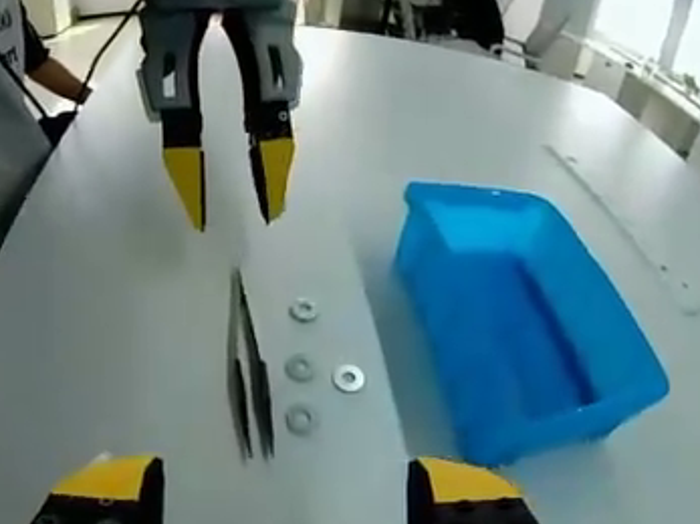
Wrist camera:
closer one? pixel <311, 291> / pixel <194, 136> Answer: pixel <194, 136>
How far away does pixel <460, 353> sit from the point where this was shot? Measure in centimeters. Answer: 20.1
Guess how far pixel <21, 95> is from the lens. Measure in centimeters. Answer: 26.7
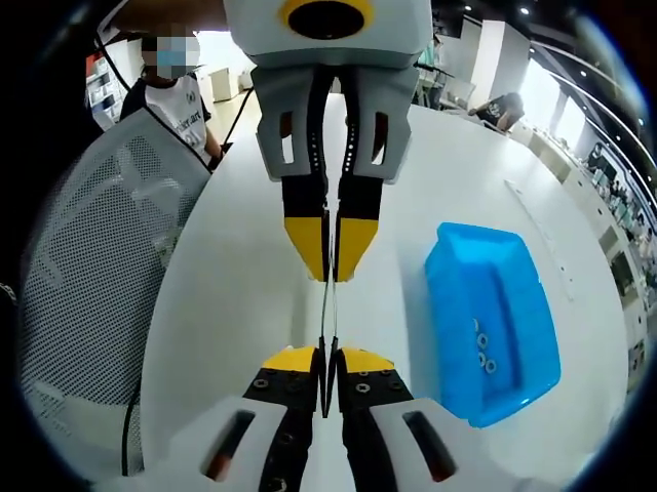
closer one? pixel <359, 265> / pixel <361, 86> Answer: pixel <361, 86>
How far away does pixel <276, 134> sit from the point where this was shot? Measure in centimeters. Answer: 9.6
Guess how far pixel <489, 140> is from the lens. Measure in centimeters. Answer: 51.3
